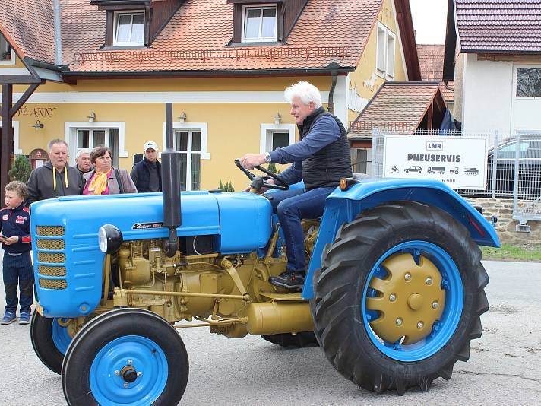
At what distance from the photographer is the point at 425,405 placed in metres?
4.37

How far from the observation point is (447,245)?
15.4 feet

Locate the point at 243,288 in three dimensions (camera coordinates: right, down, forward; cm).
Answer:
(-18, 56, 476)

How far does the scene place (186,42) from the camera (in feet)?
59.7

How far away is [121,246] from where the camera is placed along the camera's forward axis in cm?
441

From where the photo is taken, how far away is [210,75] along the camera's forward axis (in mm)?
17064

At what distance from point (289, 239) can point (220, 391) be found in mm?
1076

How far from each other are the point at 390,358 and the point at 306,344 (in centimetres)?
136

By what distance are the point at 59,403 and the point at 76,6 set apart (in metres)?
18.1

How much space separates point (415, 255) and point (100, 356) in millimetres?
2082

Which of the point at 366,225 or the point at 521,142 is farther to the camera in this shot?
the point at 521,142

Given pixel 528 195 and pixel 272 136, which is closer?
pixel 528 195

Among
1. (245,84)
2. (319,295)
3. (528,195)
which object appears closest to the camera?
(319,295)

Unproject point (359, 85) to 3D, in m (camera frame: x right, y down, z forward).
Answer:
(2.16, -2.87, 17.84)

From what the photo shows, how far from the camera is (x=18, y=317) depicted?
7217 mm

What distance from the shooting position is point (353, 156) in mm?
17373

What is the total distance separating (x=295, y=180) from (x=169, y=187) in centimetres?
155

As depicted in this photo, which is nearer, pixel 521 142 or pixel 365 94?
pixel 521 142

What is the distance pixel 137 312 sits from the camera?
13.3 feet

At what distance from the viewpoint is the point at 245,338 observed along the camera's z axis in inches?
244

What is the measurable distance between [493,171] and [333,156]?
10.1m

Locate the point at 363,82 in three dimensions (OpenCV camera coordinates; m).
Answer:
(2.34, -3.02, 18.33)

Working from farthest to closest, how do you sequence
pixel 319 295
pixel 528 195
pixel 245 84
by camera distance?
pixel 245 84 → pixel 528 195 → pixel 319 295
